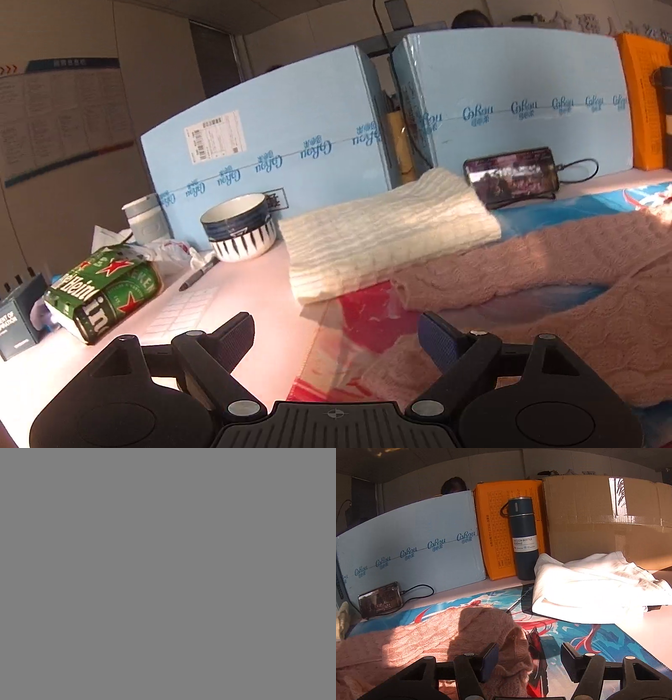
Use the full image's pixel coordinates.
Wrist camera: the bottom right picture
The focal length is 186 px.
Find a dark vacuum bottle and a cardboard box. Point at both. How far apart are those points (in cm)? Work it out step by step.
Dark vacuum bottle: pixel (523, 538), depth ≈ 45.0 cm
Cardboard box: pixel (608, 520), depth ≈ 43.9 cm
Gap in the image plane ≈ 24.0 cm
Depth gap = 45.0 - 43.9 = 1.1 cm
Straight-line distance = sqrt(gap in the image plane^2 + depth gap^2) = sqrt(24.0^2 + 1.1^2) = 24.0 cm
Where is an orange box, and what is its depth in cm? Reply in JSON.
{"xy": [496, 528], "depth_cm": 47.7}
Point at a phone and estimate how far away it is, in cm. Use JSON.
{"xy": [379, 599], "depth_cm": 40.2}
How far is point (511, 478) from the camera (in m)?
3.337
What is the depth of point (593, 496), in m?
0.417
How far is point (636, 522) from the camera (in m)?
0.427
